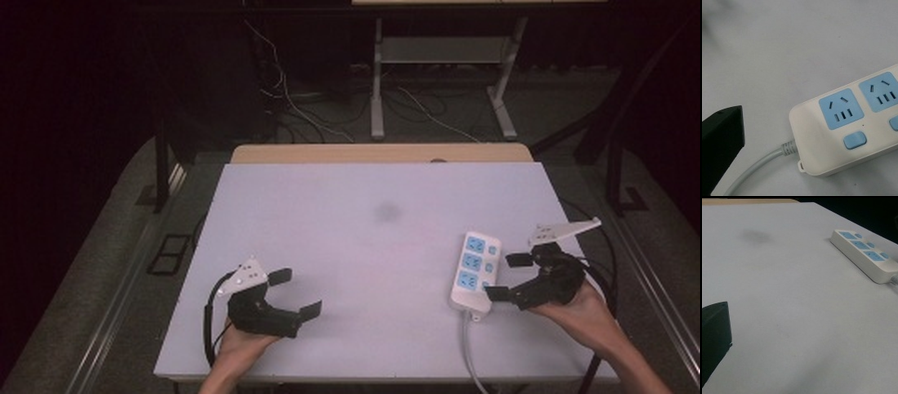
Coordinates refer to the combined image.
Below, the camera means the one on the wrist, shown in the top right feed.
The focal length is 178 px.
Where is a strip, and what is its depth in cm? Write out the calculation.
Position in the image: (882, 110)
Edge pixels: (839, 87), (868, 158)
Size in pixels = sqrt((868 - 839)**2 + (158 - 87)**2) = 77 px
True size ~ 7.0 cm
Distance = focal length * true size / size in pixels = 178 * 7.0 / 77 = 16.2 cm
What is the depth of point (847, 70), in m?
0.219
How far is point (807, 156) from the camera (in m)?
0.155
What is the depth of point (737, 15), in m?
0.339
